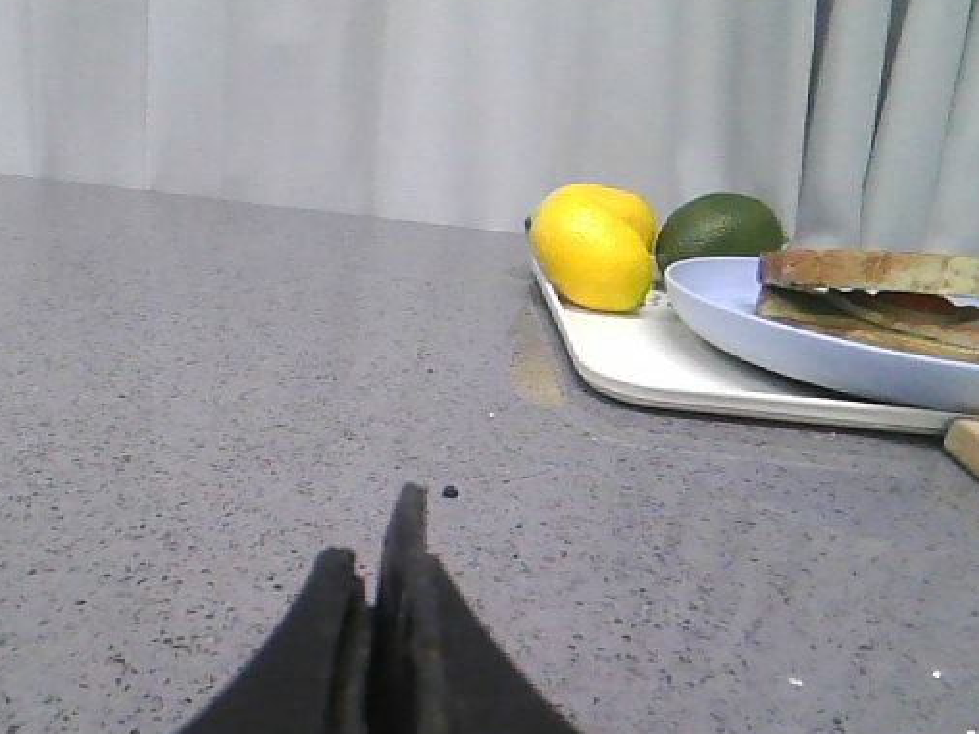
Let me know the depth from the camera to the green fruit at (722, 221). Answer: Roughly 0.601 metres
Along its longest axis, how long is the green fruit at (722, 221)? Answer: Roughly 0.074 metres
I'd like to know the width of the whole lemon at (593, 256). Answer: Roughly 0.054 metres
